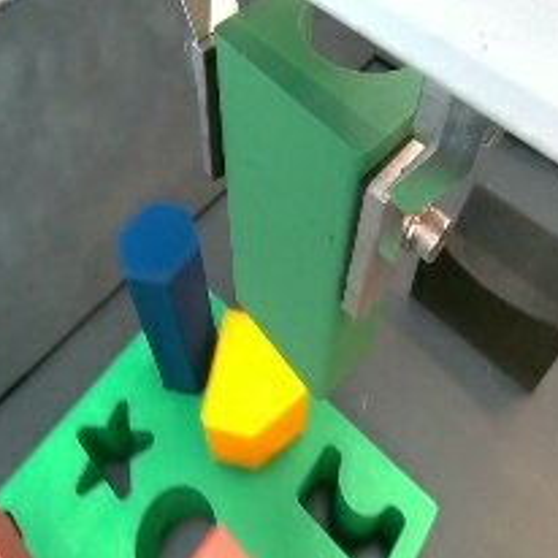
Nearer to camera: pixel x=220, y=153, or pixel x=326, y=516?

pixel x=220, y=153

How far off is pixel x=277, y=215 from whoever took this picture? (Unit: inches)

approx. 6.0 inches

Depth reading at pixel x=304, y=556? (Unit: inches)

approx. 10.0 inches

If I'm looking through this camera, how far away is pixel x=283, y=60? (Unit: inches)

approx. 5.1 inches

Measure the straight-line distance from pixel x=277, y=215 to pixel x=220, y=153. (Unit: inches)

approx. 1.3 inches

